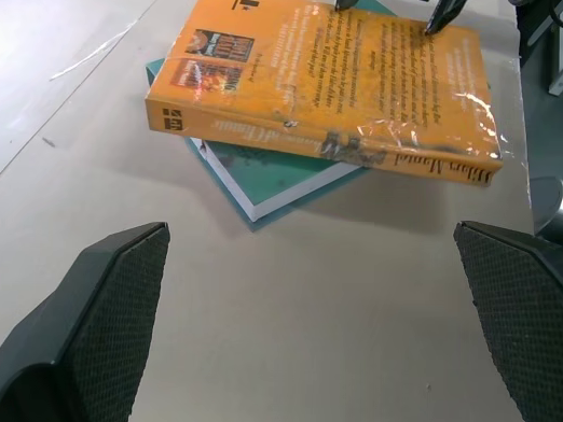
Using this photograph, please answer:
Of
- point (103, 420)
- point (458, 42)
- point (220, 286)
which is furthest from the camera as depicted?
point (458, 42)

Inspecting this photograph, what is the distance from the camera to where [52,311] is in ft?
0.21

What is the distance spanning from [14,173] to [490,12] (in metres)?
0.47

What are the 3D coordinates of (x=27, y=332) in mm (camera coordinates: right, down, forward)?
(-37, 17, 60)

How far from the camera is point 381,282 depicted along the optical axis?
0.26 m

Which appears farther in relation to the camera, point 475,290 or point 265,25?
point 265,25

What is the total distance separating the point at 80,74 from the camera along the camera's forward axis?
34.0 centimetres

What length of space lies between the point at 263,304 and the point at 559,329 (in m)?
0.19

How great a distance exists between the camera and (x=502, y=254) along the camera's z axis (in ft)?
0.28

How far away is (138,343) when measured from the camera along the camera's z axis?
0.08 m

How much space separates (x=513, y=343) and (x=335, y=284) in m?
0.18

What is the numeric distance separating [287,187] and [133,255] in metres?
0.20

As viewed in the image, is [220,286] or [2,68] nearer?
[220,286]

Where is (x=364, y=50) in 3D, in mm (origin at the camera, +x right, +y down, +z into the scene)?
(61, -119, 313)

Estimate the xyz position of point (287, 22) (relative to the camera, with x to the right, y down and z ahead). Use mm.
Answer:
(4, -145, 323)

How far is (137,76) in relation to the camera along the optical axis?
1.118ft

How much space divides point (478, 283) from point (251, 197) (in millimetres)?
186

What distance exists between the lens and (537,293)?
0.07m

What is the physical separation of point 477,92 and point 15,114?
0.34m

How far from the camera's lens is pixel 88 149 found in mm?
296

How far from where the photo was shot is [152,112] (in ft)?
0.91

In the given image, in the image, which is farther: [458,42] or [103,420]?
[458,42]

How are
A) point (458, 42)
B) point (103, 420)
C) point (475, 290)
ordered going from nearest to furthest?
point (103, 420), point (475, 290), point (458, 42)
